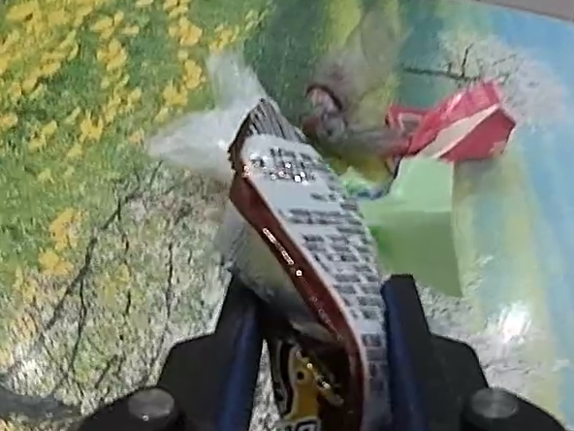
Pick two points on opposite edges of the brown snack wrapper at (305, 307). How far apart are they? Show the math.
Physical size ≈ 2.2 cm
Edges: (264, 317), (379, 291)
Size in pixels = √((379 - 264)² + (317 - 291)²) = 118 px
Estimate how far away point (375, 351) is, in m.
0.094
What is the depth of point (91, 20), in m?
0.377
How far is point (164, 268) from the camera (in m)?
0.235
